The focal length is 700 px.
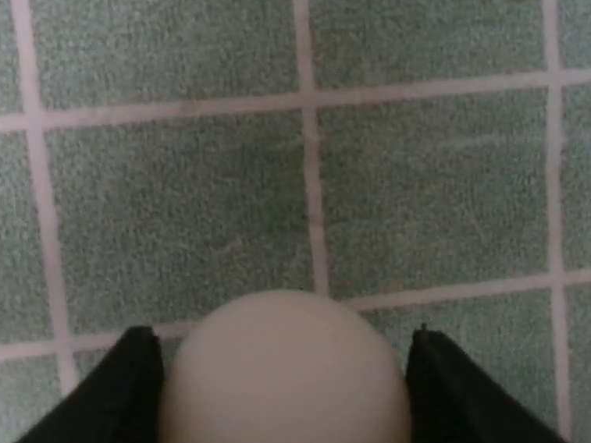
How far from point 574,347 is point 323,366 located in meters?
0.07

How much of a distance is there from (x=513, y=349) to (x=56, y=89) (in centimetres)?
10.1

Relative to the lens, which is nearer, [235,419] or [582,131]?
[235,419]

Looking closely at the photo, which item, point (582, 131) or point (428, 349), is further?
point (582, 131)

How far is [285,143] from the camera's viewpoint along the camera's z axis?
0.13 meters

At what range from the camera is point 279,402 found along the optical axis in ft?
0.31

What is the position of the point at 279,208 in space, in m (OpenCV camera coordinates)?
(-0.003, -0.002, 0.131)

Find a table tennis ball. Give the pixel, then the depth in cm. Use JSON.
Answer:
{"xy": [286, 385], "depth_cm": 9.6}

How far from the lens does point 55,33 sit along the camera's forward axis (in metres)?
0.12

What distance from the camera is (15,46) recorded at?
0.12 metres

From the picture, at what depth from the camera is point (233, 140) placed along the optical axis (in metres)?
0.13

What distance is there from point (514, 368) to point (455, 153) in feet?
0.15

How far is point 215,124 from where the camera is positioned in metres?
0.13

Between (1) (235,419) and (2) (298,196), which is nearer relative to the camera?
(1) (235,419)

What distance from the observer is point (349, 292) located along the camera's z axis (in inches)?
5.34

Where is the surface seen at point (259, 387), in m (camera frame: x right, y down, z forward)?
(-0.005, 0.022, 0.096)

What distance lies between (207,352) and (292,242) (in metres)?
0.04

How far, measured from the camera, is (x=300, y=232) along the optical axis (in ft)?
0.43
